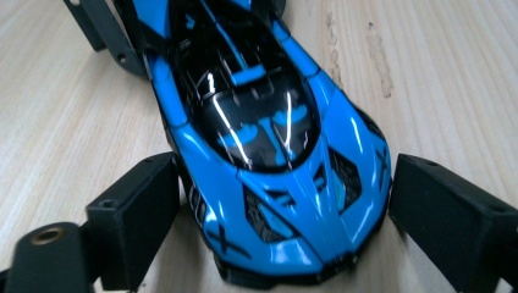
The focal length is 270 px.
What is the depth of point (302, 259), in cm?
7.7
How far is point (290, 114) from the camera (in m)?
0.090
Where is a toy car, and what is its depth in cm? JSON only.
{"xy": [282, 149], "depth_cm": 8.6}
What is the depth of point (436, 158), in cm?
11.3
